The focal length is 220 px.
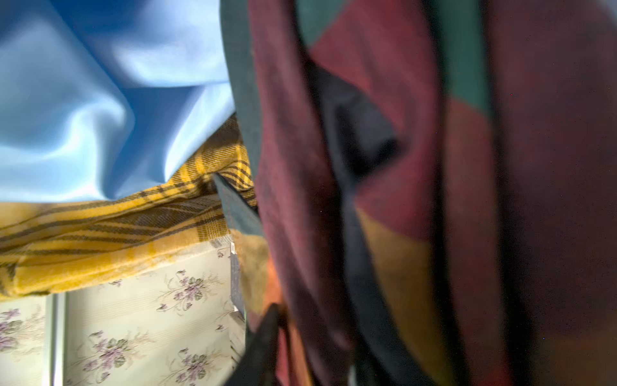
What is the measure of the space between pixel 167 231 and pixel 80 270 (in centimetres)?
4.8

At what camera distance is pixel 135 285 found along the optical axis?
0.60 metres

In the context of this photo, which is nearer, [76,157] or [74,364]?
[76,157]

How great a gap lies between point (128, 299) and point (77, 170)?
2.265 ft

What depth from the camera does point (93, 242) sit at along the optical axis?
13.3 centimetres

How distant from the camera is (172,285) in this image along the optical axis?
65.0cm

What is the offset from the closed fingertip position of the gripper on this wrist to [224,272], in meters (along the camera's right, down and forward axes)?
(-0.296, 0.206, 0.642)

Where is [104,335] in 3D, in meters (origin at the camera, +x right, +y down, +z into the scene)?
(-0.526, 0.340, 0.550)

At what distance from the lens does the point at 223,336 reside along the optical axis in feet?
2.30

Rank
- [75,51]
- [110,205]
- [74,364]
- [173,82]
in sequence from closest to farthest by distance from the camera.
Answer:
1. [75,51]
2. [173,82]
3. [110,205]
4. [74,364]

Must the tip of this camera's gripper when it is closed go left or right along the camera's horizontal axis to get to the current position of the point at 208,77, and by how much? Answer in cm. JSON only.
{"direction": "left", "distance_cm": 4.8}

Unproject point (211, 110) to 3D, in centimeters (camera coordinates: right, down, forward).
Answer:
(-5.2, -4.0, 11.4)

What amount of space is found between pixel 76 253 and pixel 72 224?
0.02 metres

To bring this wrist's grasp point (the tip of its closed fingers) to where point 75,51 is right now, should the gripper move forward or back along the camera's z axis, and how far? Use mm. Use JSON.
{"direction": "back", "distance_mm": 19}

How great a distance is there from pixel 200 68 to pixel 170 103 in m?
0.02

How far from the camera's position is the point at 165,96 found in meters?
0.10

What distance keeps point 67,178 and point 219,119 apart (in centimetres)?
7.1

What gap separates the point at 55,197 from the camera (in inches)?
4.02

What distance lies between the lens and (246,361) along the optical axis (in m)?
0.06

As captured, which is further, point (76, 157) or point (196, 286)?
point (196, 286)

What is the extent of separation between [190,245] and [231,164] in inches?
2.43

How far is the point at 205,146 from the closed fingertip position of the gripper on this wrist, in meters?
0.12

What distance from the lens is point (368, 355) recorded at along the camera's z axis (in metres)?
0.07

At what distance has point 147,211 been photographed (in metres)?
0.15

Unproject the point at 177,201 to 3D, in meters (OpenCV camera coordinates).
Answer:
(-0.098, 0.007, 0.158)

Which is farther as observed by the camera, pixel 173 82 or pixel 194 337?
pixel 194 337

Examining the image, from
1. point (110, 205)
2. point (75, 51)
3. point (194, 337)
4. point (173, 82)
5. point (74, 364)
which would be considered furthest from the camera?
point (194, 337)
